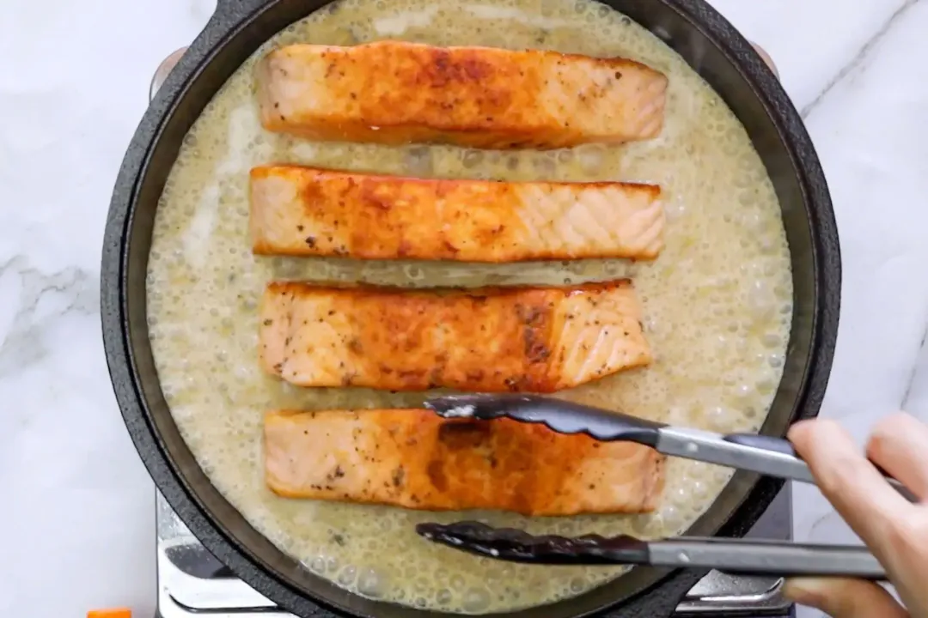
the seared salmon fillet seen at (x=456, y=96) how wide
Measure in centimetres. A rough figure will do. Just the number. 4
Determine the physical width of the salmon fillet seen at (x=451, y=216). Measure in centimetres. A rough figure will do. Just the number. 3
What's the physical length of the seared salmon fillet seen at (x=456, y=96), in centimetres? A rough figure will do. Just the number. 16
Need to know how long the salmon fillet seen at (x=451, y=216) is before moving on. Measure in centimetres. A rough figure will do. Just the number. 17
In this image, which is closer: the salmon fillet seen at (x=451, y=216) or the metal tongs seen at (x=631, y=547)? metal tongs
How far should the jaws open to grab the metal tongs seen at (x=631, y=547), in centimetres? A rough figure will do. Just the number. 5
